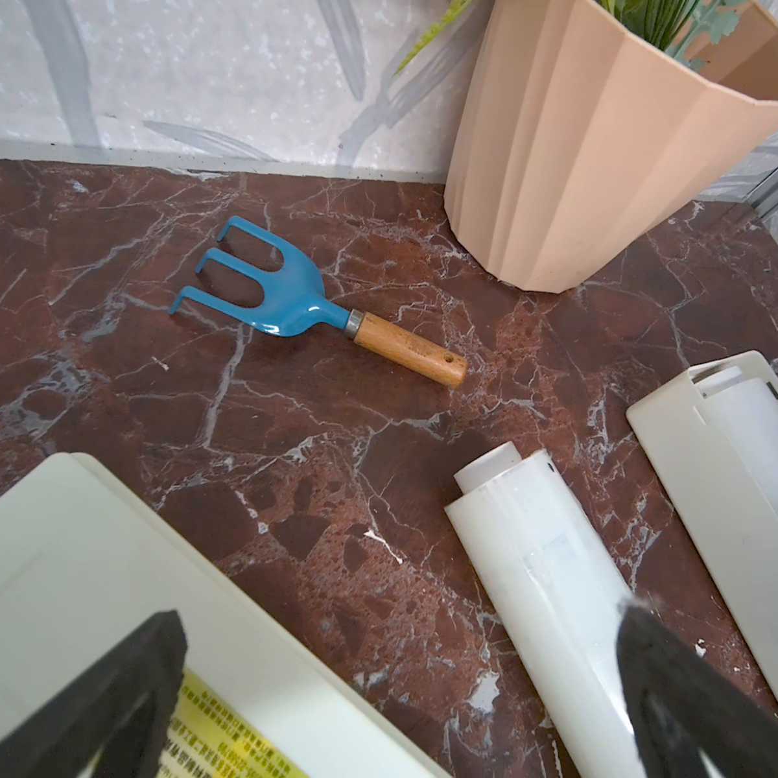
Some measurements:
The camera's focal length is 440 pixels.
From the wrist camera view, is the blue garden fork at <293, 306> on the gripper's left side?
Yes.
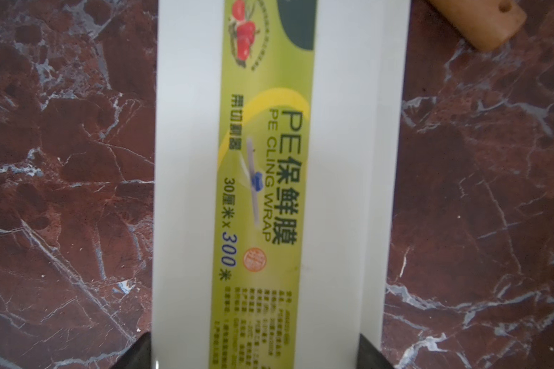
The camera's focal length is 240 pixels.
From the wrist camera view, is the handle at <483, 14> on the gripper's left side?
No.
